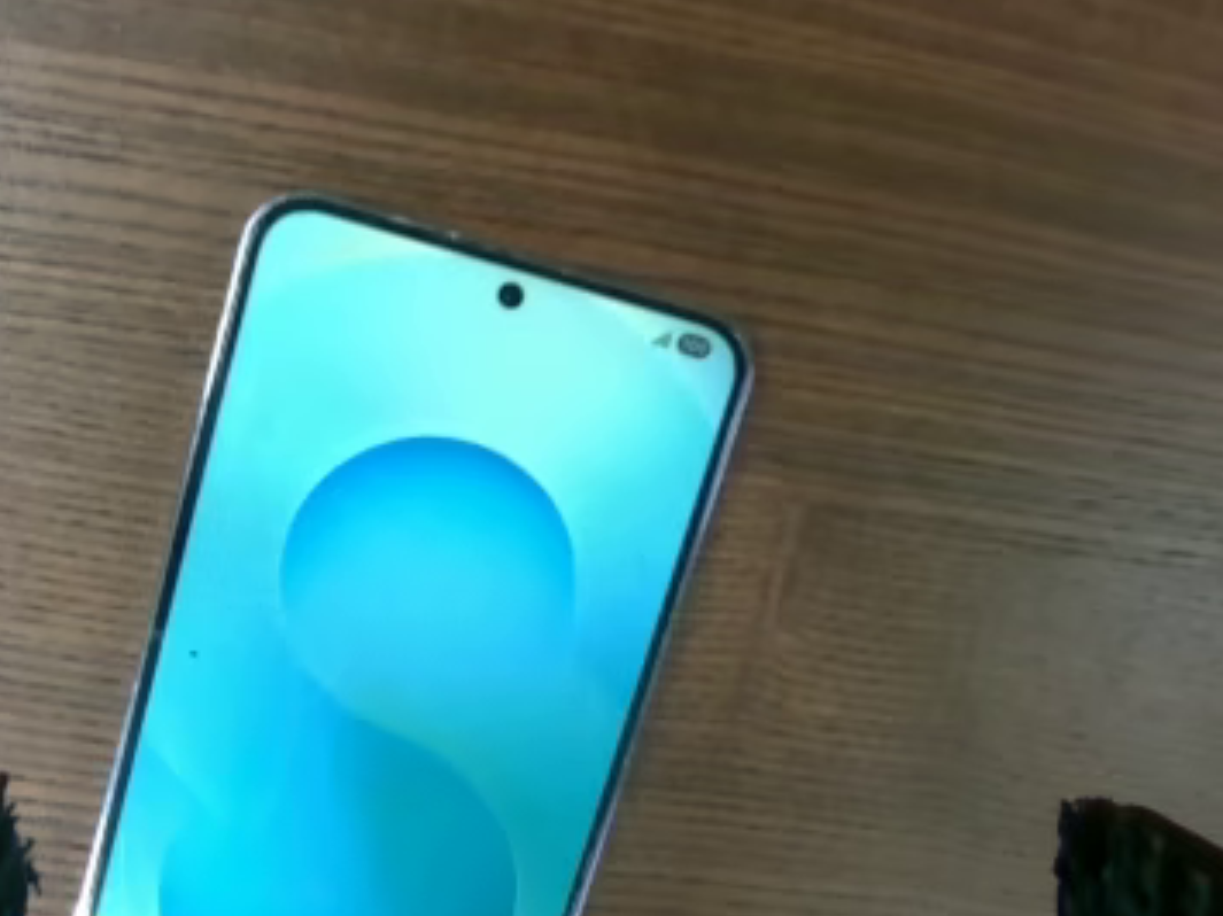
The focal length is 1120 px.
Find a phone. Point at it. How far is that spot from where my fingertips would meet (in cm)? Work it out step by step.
Where the fingertips would meet: pixel (552, 856), depth ~ 9.5 cm
Phone: pixel (466, 428), depth ~ 15.4 cm
Forward = object depth - fingertip depth = 15.4 - 9.5 = 5.9 cm
Right of the fingertips ~ -1.2 cm
Down from the fingertips ~ -3.8 cm
Straight-line distance = sqrt(forward**2 + right**2 + down**2) = sqrt(5.9**2 + (-1.2)**2 + (-3.8)**2) = 7.1 cm
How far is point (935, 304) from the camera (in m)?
0.168
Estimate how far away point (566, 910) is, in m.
0.174
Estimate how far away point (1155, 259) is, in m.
0.172
